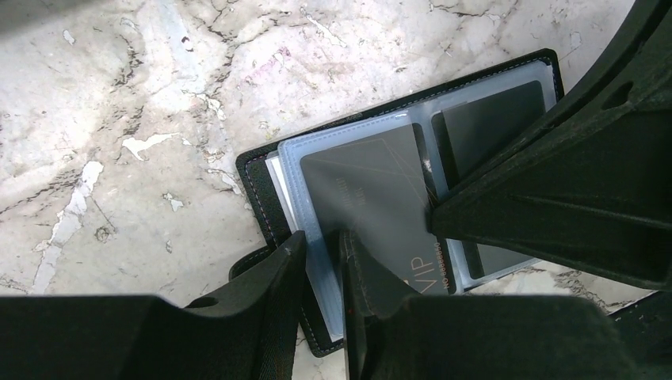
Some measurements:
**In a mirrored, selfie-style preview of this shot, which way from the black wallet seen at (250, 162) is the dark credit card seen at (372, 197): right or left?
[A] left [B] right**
A

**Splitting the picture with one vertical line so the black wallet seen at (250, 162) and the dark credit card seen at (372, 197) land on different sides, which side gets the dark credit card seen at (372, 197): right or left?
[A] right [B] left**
A

